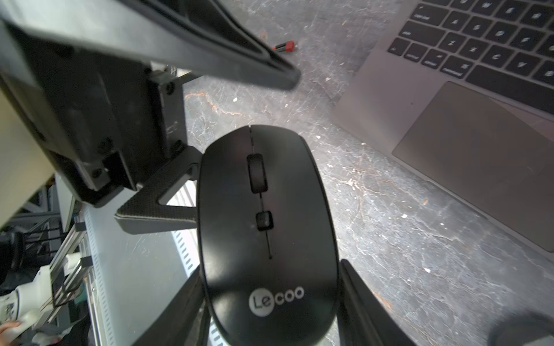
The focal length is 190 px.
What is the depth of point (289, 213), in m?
0.077
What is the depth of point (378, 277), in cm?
22.3
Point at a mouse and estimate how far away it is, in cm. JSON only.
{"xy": [268, 250], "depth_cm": 7.3}
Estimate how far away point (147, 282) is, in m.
0.443
